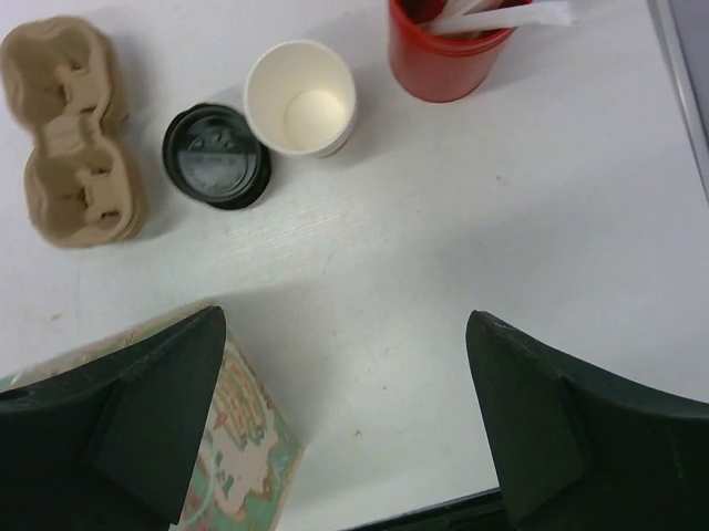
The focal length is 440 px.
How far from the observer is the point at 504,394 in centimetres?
11.3

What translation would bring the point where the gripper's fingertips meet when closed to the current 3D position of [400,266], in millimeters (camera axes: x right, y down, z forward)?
(54, -17, 315)

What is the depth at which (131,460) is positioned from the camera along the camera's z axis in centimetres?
8.6

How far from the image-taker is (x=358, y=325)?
1.556ft

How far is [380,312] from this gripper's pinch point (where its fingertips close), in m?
0.325

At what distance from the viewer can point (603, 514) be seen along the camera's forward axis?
2.84 inches

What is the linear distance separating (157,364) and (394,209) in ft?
1.247

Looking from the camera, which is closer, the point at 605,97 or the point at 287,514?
the point at 605,97

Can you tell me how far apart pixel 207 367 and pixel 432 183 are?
36.4cm

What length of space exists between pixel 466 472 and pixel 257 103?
1.427 ft

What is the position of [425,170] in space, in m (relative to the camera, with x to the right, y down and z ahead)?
(0.076, -0.097, 0.452)

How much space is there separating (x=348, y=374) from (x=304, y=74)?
30.6 centimetres

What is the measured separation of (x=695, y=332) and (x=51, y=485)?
0.551 m

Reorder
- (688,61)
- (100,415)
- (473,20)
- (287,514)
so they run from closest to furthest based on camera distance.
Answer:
(100,415)
(473,20)
(688,61)
(287,514)

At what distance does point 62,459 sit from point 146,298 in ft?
1.528

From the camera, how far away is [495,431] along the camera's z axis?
0.391 feet

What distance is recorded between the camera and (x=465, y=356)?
1.534ft

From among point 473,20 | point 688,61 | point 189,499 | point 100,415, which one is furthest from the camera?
point 688,61

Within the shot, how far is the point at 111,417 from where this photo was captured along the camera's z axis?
79 mm

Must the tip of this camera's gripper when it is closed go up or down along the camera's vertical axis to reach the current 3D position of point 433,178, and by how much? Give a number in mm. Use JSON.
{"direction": "up", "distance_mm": 107}

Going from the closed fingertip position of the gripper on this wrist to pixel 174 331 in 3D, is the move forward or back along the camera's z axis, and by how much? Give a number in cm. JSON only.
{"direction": "back", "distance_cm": 3.2}

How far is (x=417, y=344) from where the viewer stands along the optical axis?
0.471 metres

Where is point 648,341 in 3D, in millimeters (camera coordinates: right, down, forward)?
(308, 81, 449)

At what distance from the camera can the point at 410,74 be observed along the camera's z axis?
1.282 ft

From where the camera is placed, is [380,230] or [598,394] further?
[380,230]

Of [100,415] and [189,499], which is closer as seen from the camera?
[100,415]

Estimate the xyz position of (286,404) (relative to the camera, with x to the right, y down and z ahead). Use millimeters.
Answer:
(-74, 158, 490)
